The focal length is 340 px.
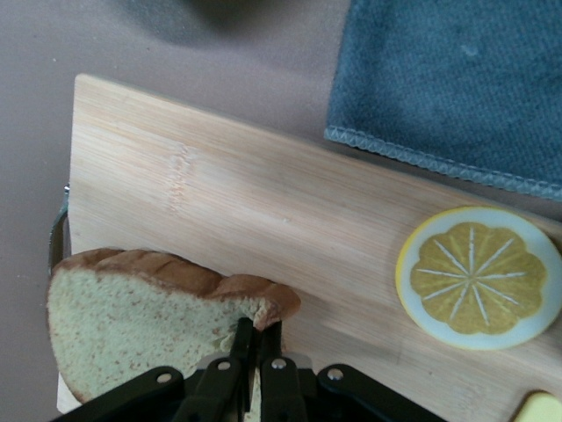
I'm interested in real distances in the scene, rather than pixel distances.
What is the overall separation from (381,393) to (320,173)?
83 millimetres

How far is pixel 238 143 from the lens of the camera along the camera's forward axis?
151 millimetres

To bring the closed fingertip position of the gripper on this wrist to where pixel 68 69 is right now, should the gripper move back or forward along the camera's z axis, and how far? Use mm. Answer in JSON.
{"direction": "forward", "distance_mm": 20}

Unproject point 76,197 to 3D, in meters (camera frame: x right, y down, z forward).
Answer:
(-0.116, -0.008, 0.189)

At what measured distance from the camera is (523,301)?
0.413ft

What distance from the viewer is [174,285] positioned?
15.9 cm

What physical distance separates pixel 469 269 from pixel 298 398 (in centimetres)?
8.2

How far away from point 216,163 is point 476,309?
125mm

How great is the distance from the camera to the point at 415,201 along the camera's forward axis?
0.437ft

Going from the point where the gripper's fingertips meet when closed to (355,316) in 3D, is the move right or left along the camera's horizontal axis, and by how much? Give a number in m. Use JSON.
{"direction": "right", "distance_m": 0.043}

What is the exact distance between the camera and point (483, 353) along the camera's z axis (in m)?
0.14

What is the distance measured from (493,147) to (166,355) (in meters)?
0.17

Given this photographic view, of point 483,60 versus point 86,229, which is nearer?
point 483,60

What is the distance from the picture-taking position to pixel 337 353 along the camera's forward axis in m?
0.16

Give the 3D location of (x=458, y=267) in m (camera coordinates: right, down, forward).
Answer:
(0.068, 0.021, 0.131)

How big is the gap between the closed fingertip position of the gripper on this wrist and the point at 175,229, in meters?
0.07

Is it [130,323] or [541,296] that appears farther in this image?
[130,323]

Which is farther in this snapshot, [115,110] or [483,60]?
[115,110]

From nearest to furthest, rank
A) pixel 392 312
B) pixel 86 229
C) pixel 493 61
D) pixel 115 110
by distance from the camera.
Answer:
1. pixel 493 61
2. pixel 392 312
3. pixel 115 110
4. pixel 86 229

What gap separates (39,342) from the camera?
0.25 metres

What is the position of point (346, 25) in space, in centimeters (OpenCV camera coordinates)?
(2.4, -7.1, 12.9)

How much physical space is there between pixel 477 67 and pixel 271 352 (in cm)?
12.9

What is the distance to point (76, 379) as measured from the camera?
0.20 m

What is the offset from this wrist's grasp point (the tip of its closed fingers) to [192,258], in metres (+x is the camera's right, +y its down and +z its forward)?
(-0.035, -0.036, 0.010)

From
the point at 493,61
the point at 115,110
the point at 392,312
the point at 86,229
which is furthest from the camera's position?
the point at 86,229

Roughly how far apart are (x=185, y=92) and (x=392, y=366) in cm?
16.1

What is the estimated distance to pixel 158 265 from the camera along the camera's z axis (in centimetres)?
16.9
